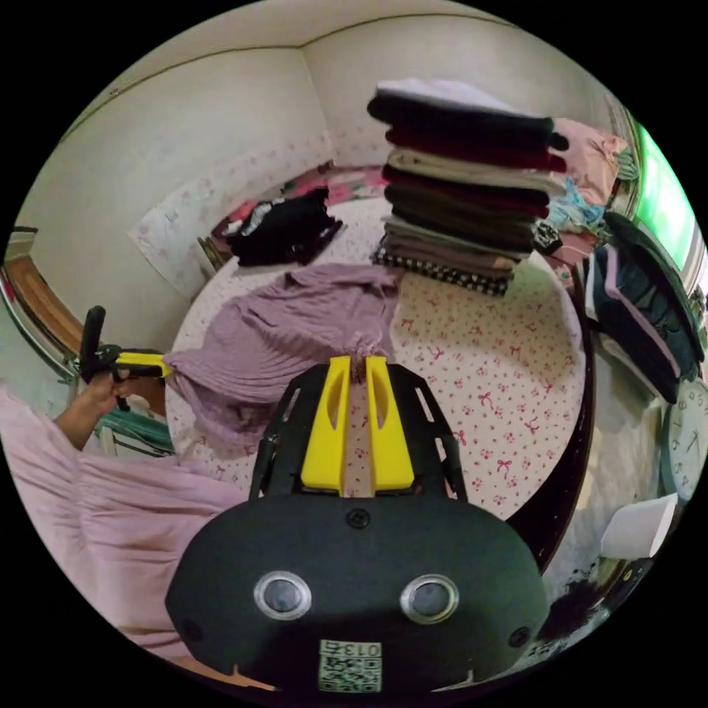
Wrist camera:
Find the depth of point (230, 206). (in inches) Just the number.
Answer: 56.4
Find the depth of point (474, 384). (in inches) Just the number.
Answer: 12.9
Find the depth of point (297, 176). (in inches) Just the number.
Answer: 68.3
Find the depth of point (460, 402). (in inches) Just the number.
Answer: 12.5
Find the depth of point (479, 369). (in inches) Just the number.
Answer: 13.3
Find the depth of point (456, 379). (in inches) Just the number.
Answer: 13.4
